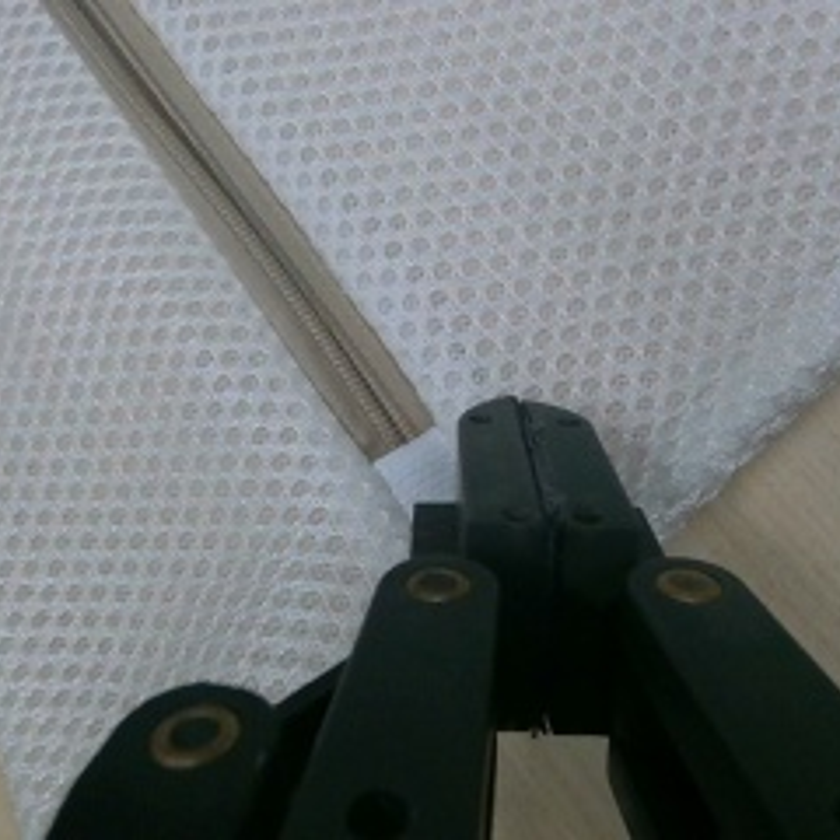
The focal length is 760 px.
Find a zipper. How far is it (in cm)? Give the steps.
Pixel: (239, 225)
Endpoints: (210, 233), (270, 191)
Size in the image = sqrt((270 - 210)^2 + (233 - 191)^2) = 73 px
Real size ≈ 1.2 cm
Depth = focal length * real size / size in the image = 760 * 1.2 / 73 = 12.5 cm
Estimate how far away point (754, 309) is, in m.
0.11
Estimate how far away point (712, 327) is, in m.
0.11
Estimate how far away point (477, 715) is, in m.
0.05
